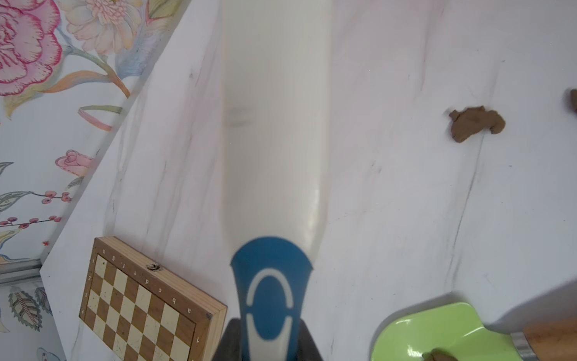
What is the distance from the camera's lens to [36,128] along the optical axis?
0.371 meters

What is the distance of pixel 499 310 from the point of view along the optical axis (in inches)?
7.94

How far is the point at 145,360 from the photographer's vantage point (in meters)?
0.305

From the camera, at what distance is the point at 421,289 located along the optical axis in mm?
222

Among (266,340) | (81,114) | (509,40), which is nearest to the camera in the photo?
(266,340)

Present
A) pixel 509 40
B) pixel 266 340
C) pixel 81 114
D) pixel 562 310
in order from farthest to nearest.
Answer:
pixel 81 114, pixel 509 40, pixel 562 310, pixel 266 340

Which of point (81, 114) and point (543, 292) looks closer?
point (543, 292)

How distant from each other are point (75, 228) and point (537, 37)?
2.110ft

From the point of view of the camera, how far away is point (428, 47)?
23.6cm

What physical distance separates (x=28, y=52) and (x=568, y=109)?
1.821ft

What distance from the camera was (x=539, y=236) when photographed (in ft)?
0.647

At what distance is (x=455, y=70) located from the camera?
22.7 cm

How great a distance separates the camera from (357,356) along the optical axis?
0.237 metres

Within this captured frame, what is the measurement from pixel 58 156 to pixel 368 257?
0.512m

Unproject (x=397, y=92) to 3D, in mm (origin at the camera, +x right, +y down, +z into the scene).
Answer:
(95, -72, 243)

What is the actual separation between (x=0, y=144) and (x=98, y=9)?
0.237 m

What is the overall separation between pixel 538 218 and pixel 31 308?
0.792 m

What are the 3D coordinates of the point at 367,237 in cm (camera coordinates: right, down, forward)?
(7.1, 4.8, 24.2)

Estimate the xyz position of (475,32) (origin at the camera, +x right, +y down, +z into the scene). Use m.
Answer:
(0.147, -0.109, 0.223)

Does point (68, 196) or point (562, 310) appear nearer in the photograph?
point (562, 310)

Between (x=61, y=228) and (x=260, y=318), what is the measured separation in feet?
2.039

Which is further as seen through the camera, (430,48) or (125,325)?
(125,325)

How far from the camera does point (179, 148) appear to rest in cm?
34.9
